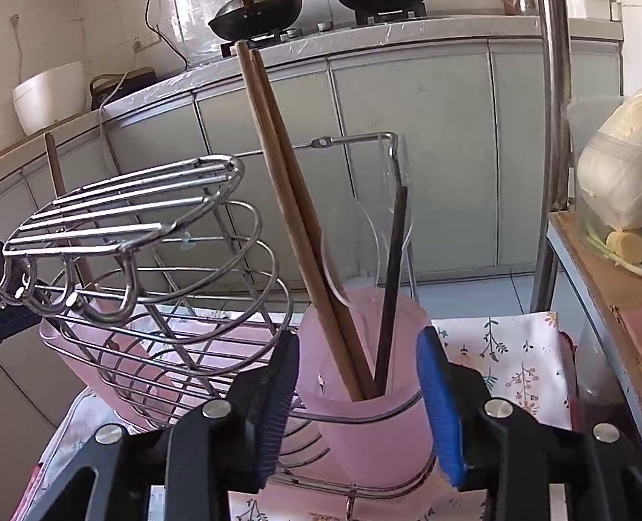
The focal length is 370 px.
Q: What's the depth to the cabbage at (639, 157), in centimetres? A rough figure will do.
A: About 25 cm.
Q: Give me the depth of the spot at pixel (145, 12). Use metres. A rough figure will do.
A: 1.30 m or so.
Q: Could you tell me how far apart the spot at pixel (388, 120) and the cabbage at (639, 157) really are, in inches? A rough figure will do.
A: approx 27 in
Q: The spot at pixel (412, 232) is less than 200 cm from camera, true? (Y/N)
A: Y
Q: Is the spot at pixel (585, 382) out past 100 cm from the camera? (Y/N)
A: N
